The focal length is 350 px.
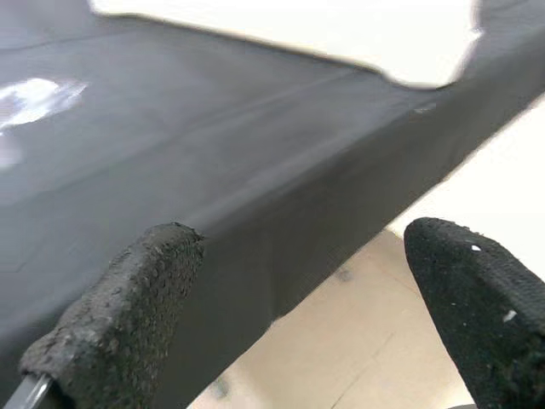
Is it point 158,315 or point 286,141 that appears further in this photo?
point 286,141

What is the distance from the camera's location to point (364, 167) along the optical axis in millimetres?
248

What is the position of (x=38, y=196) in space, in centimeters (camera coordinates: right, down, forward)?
(-12.4, -0.4, 18.1)

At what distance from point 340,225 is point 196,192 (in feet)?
0.387

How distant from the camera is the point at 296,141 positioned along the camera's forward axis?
0.770 feet

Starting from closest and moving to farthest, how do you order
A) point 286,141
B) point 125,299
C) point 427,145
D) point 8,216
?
point 125,299 → point 8,216 → point 286,141 → point 427,145

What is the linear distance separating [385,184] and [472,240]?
0.682 feet

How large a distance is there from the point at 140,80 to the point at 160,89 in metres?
0.025

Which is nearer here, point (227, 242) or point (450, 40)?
point (227, 242)

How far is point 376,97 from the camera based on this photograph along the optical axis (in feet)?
0.925

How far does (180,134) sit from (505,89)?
32.9 centimetres

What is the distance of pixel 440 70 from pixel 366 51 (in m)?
0.065

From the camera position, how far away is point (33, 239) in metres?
0.162

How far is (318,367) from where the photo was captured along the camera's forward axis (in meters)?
0.847

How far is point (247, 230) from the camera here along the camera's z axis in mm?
196

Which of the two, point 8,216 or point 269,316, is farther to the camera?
point 269,316

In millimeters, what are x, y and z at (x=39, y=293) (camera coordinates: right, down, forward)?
(-98, 37, 144)

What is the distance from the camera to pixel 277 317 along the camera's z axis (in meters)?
0.262

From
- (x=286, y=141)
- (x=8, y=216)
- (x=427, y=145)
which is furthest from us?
(x=427, y=145)

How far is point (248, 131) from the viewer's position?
23.9cm

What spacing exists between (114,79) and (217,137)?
11.9 cm

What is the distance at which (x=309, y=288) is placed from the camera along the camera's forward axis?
27.6 cm

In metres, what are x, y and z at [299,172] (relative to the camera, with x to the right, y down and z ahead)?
(0.014, -0.019, 0.211)
